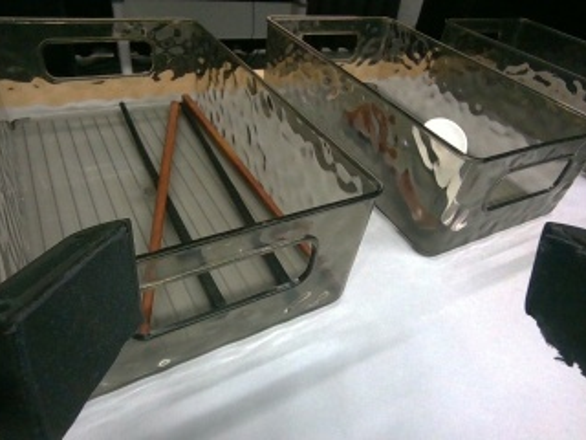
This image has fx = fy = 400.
Depth estimate for the spot at column 171, row 274, please. Round it. Say it as you would aloud.
Fourteen centimetres.
What depth does the camera see the spot at column 541, row 343 at? Round it. Say it as you would aloud.
Twenty-two centimetres.
What depth would a depth sensor at the camera report for the spot at column 363, row 99? Round it. Say it as you would aloud.
Twenty-eight centimetres.
